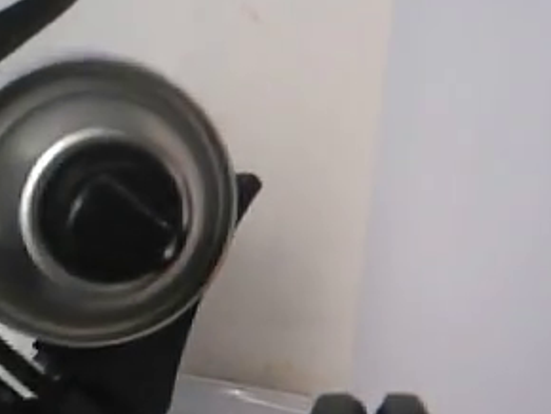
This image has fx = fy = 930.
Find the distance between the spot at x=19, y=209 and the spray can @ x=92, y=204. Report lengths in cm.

The distance is about 1.5 centimetres.

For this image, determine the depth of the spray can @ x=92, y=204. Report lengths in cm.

That's 20.7 centimetres.

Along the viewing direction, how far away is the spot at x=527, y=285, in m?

Depth: 0.267 metres.

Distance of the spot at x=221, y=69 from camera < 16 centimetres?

Nope

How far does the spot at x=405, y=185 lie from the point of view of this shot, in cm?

The camera is 30.5 centimetres from the spot at x=405, y=185.

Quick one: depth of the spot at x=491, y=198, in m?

I'd estimate 0.280 metres.

